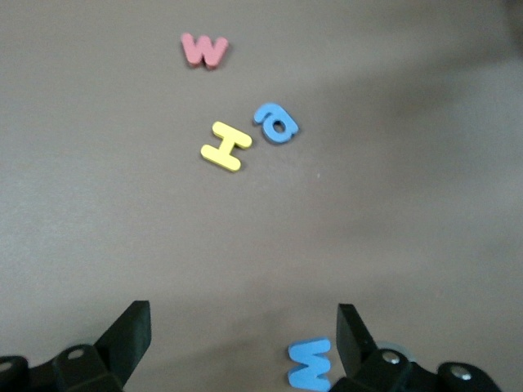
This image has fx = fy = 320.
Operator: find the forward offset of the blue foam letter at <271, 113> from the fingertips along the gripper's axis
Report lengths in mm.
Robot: 96 millimeters
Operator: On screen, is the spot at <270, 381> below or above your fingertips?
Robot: Below
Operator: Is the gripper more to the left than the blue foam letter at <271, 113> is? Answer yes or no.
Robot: Yes
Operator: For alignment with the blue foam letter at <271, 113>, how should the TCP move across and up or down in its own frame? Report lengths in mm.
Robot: Right by 16 millimeters, up by 122 millimeters
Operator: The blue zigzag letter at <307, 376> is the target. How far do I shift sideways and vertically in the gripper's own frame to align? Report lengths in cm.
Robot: Right by 4.3 centimeters, down by 7.6 centimeters
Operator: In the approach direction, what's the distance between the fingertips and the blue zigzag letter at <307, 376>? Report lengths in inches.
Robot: 2.6 inches
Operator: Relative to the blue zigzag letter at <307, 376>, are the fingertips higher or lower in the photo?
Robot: Higher
